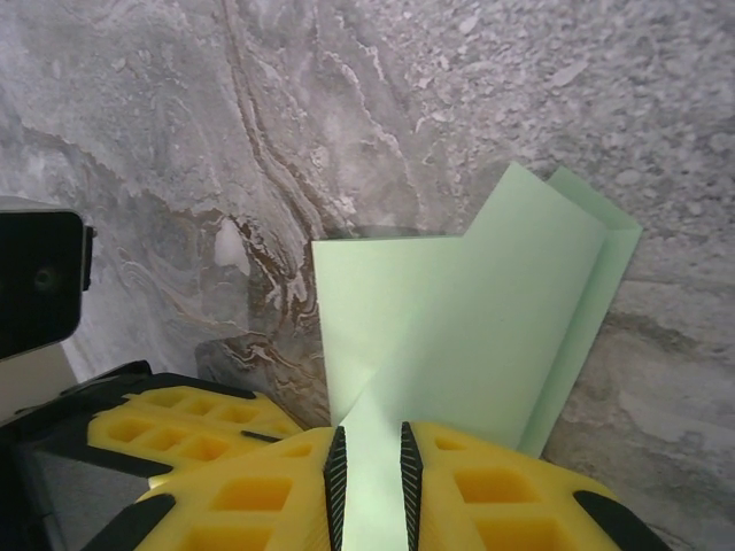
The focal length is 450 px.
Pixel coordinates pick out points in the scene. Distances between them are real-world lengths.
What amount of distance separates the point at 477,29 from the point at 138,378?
0.476 feet

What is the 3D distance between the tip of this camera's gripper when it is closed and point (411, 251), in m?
0.04

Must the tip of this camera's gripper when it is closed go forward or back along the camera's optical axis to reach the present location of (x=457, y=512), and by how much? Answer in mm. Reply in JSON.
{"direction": "back", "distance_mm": 35}

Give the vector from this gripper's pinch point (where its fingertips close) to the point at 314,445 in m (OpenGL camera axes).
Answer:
(-0.011, 0.005, 0.014)

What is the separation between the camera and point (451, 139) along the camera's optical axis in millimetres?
93

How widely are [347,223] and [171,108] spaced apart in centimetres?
9.7

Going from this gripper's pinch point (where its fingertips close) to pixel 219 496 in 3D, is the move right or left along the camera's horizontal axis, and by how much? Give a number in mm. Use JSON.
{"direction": "left", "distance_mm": 23}

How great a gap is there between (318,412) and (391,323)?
4.6 centimetres

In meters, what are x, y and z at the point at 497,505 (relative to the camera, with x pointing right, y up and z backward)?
(0.017, -0.031, -0.060)

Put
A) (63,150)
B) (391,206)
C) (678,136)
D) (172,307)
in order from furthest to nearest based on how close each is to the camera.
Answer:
(63,150)
(172,307)
(391,206)
(678,136)

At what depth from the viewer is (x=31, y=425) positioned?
125mm

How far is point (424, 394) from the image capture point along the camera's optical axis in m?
0.10

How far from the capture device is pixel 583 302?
0.262 feet

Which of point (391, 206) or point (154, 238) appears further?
point (154, 238)

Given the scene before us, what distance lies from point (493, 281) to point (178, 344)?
5.93 inches

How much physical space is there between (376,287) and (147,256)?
135mm

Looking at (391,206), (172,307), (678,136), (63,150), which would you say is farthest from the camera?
(63,150)

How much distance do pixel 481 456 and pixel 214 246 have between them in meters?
0.12

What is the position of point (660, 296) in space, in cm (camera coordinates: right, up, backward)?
(4.7, -0.3, -7.2)

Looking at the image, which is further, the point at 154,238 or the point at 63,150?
the point at 63,150

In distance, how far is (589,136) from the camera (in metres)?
0.08

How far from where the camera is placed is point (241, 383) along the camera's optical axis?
16.2 centimetres

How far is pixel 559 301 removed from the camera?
3.23 inches

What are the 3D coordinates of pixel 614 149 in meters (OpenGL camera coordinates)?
(0.041, 0.021, -0.073)

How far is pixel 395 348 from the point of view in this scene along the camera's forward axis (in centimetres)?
10.8

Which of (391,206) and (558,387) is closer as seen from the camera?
(558,387)

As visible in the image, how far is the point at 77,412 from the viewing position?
134mm
